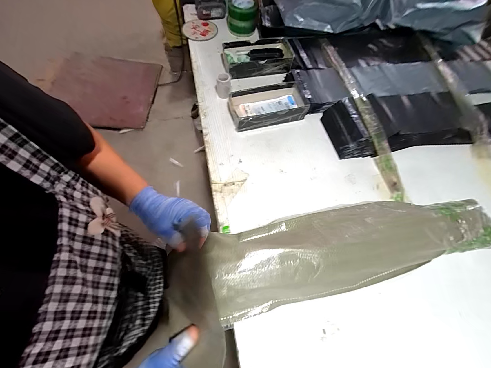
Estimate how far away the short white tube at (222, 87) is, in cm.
63.0
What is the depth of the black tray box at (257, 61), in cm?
69.8
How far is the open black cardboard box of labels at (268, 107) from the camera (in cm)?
61.3
